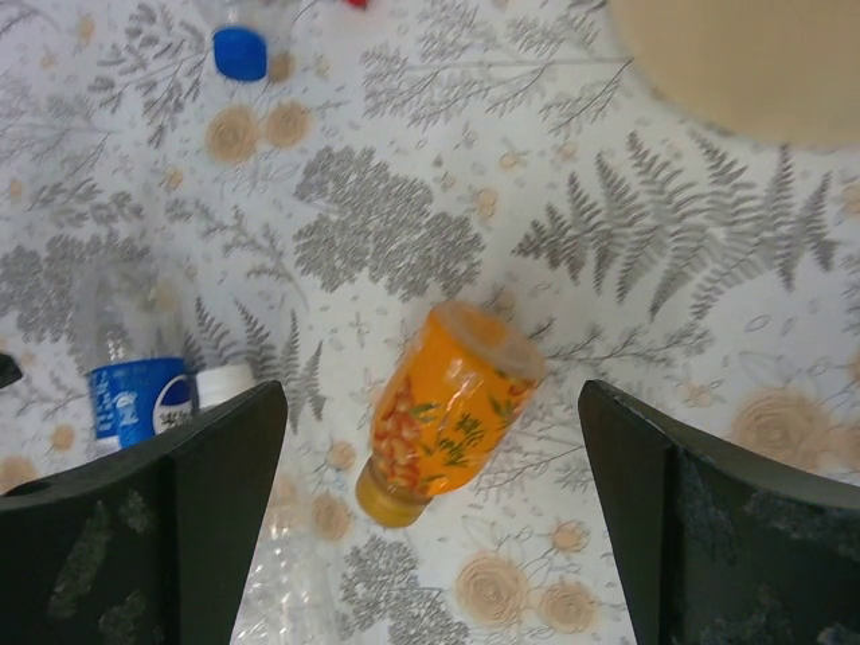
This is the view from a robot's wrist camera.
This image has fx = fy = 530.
Operator: If a sideways scanning beam hits the orange bottle @ (466,376) after the blue-labelled bottle @ (126,319), is it travelling toward the right or left?
Robot: Right.
Operator: If the gripper closed right now aiming at the blue-labelled bottle @ (126,319), on which side of the blue-labelled bottle @ (126,319), from the camera's view, would the gripper close, right or left?
Robot: Right.
Operator: Which statement about distance from the camera is false: the blue-labelled bottle @ (126,319) is nearer or the orange bottle @ (466,376) is nearer?
Robot: The blue-labelled bottle is nearer.
Operator: Starting at the middle of the photo, does the path to the pale yellow bin @ (766,70) head towards or away from the right border?
Robot: Towards.
